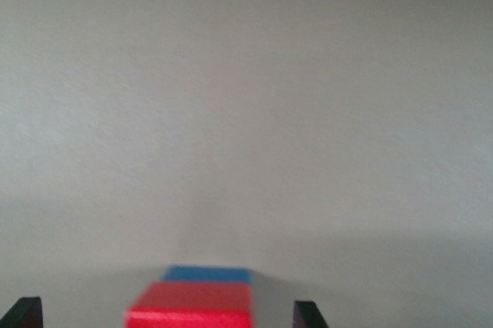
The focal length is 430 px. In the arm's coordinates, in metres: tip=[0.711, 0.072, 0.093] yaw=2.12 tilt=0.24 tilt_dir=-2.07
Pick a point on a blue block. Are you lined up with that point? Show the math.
Blue block: at (211, 274)
Where the gripper would land: (178, 302)
Offset right in the picture ≈ 0.008 m
Offset up in the picture ≈ -0.001 m
Picture right, in the arm's axes = (cos(yaw), sin(yaw)) = (cos(2.12), sin(2.12)) = (-0.522, 0.853)
Picture up, in the arm's axes = (-sin(yaw), cos(yaw)) = (-0.853, -0.522)
Move = offset right × picture right + offset up × picture up = 0.008 × (-0.522, 0.853) + (-0.001) × (-0.853, -0.522) = (-0.003, 0.007) m
New position = tip + move = (0.711, 0.072) + (-0.003, 0.007) = (0.708, 0.079) m
Length of the move = √((-0.003)² + 0.007²) = 0.008 m
Lined up (within 0.02 m)? 0.008 < 0.02, so yes
